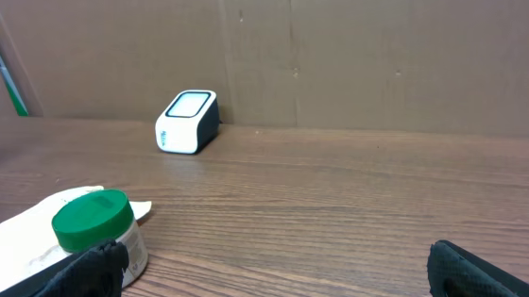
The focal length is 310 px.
1. What is the distance that the fingertips are from the green-lidded jar at (93, 220)?
It's 25.5 cm.
